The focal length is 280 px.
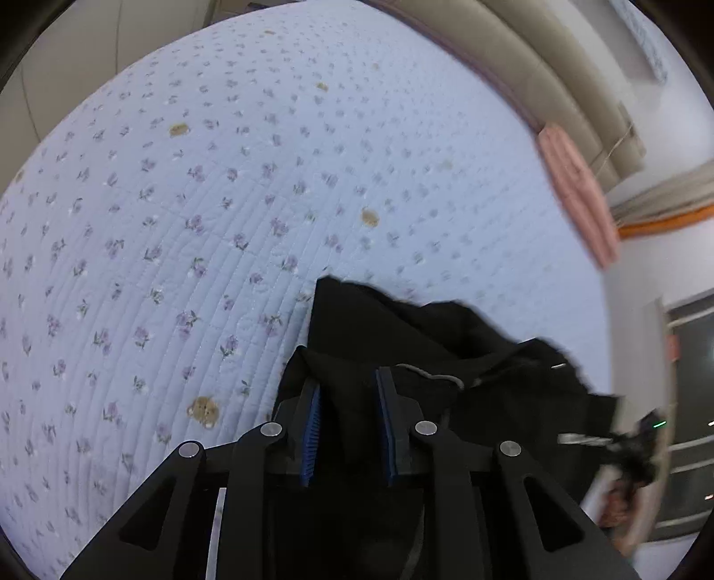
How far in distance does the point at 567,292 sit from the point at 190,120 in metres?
0.702

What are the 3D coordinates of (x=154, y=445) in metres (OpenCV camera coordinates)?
(-0.114, 0.082, 0.113)

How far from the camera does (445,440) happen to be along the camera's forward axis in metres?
0.071

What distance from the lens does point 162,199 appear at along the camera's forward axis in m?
0.149

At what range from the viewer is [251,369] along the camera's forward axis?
15.5 centimetres

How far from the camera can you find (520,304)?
0.330m

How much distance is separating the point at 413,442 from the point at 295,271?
141 mm

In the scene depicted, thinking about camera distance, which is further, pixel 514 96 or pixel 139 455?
pixel 514 96

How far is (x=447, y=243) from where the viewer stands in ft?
0.906

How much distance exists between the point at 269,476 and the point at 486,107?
2.951 ft

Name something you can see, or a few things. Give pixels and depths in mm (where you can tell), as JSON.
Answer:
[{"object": "pale blue quilted bedspread", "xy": [223, 201], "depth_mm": 171}, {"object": "pink cloth", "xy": [576, 192], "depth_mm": 701}, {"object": "black garment", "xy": [424, 339]}, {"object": "dark window", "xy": [692, 402]}, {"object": "grey drawstring", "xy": [428, 375]}, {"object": "beige padded headboard", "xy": [558, 89]}]

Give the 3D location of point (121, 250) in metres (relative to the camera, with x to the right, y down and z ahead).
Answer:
(-0.148, -0.034, 0.129)

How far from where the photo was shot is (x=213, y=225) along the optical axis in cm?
16.5

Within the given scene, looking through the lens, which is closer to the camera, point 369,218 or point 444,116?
point 369,218

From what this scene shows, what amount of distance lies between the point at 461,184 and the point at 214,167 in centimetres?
30.8

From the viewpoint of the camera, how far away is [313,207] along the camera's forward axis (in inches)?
8.11

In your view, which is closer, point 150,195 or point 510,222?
point 150,195

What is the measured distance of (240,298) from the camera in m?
0.163
